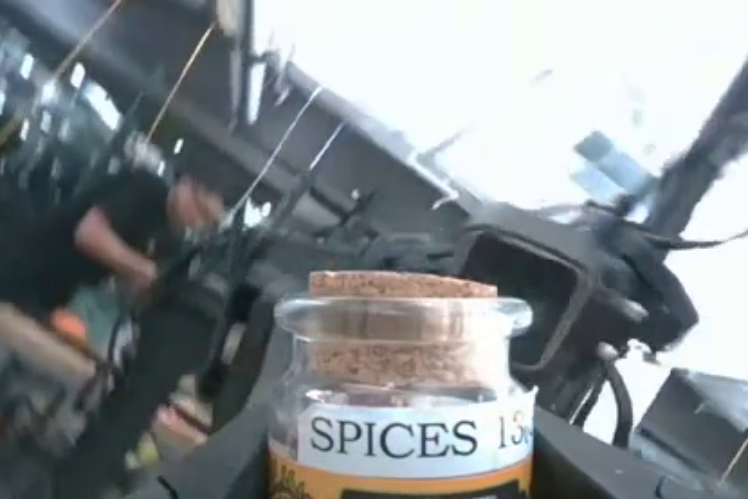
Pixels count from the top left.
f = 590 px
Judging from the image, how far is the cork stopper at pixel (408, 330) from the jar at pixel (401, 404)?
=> It's about 0.4 inches.
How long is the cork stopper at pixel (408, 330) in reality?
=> Somewhere around 1.0 inches.
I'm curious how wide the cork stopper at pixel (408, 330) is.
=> I'd estimate 0.5 inches.
